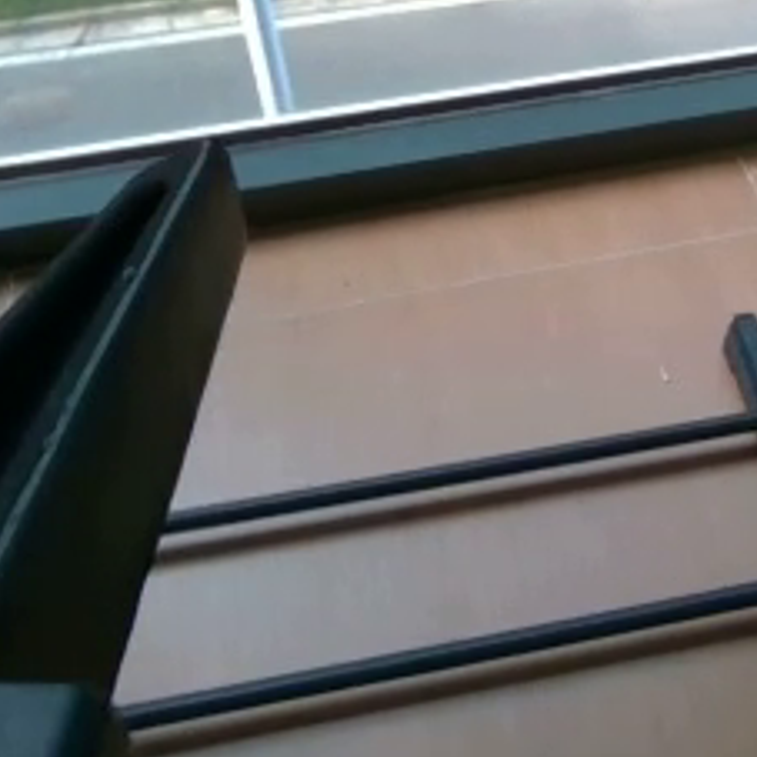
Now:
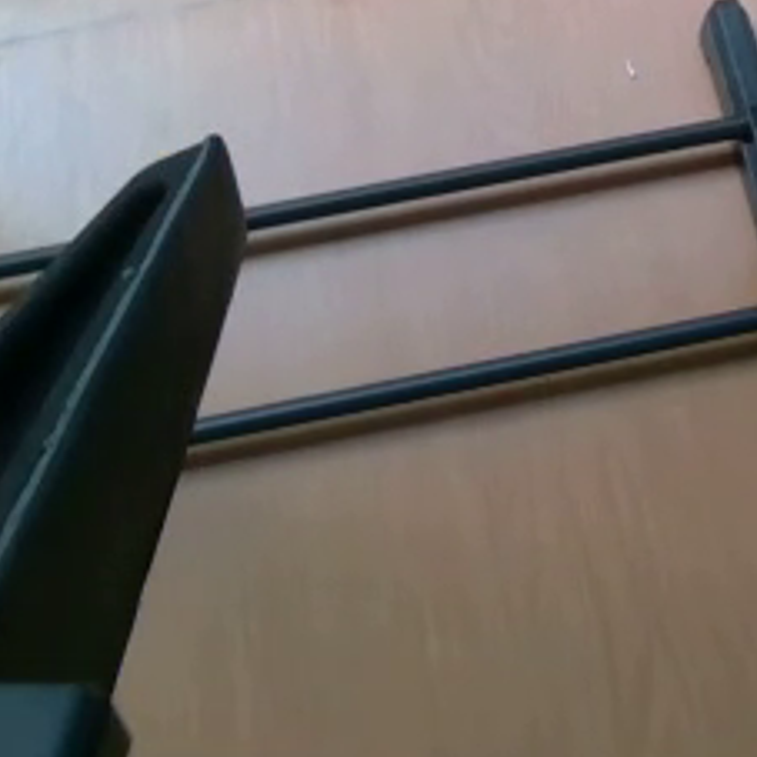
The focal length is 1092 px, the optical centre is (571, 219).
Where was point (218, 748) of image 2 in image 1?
out of view
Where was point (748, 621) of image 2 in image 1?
out of view
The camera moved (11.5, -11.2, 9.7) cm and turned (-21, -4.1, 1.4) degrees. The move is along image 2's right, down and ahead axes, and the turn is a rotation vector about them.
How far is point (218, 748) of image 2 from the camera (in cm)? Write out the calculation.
Match in image 1: out of view, so can't triangulate
Estimated depth ≈ 72.6 cm
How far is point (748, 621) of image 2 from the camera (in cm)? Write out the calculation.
Match in image 1: out of view, so can't triangulate
Estimated depth ≈ 74.7 cm
